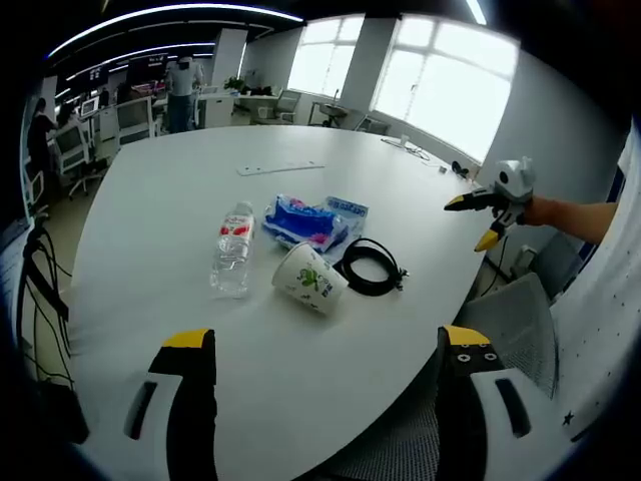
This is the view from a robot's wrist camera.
how far away is the point at (308, 265) from the point at (358, 275)
A. 2 inches
B. 10 inches
C. 22 inches
D. 5 inches

D

So is the point at (216, 394) further from the camera than 3 inches, would you say?
A. Yes
B. No

A

what depth is the point at (358, 275) at
A. 6 inches
B. 13 inches

B

dist the point at (163, 348) to the point at (224, 125)?
A. 132 inches
B. 88 inches

A

I want to know how far the point at (470, 106) is from the camera.
A. 64 inches
B. 31 inches
C. 15 inches
D. 132 inches

A

